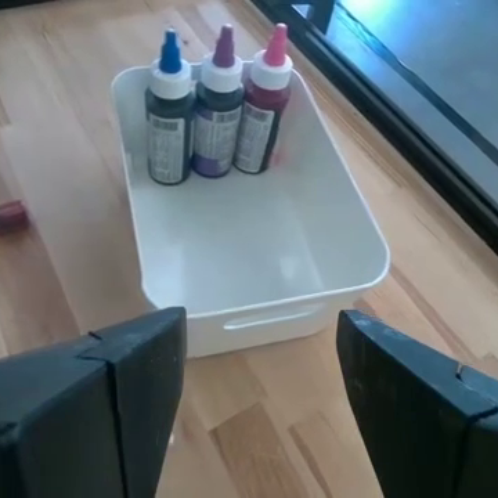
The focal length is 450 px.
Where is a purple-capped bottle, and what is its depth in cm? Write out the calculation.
Location: (219, 87)
Edge pixels: (197, 100), (241, 102)
Span in the image = √((241 - 197)² + (102 - 100)²) = 44 px
Physical span ≈ 3.1 cm
Distance = focal length × physical span / span in the image = 450 × 3.1 / 44 = 31.7 cm
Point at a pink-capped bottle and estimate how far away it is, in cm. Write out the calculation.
Location: (267, 90)
Edge pixels: (244, 95), (288, 102)
Span in the image = √((288 - 244)² + (102 - 95)²) = 45 px
Physical span ≈ 3.2 cm
Distance = focal length × physical span / span in the image = 450 × 3.2 / 45 = 32.0 cm
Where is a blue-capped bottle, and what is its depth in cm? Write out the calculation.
Location: (169, 91)
Edge pixels: (145, 107), (194, 107)
Span in the image = 194 - 145 = 49 px
Physical span ≈ 3.3 cm
Distance = focal length × physical span / span in the image = 450 × 3.3 / 49 = 30.3 cm
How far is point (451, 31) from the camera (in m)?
2.184
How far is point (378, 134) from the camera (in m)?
0.429
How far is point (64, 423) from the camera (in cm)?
4.5
